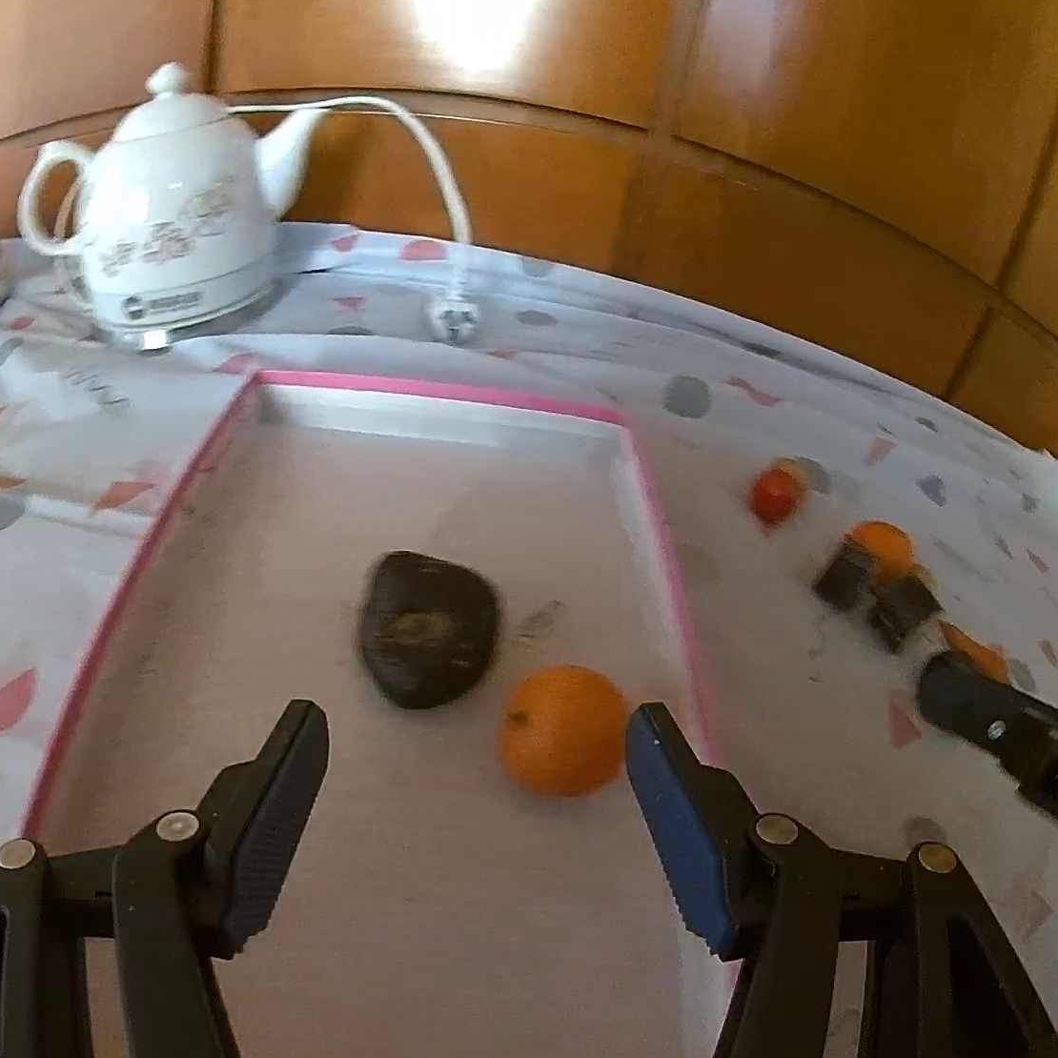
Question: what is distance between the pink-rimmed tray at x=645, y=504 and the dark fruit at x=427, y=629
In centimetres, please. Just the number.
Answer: 11.3

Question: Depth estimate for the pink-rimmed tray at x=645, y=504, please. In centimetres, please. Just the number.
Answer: 23.5

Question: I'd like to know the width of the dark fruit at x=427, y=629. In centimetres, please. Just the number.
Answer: 4.4

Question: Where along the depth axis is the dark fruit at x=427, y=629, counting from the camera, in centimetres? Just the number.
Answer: 17.5

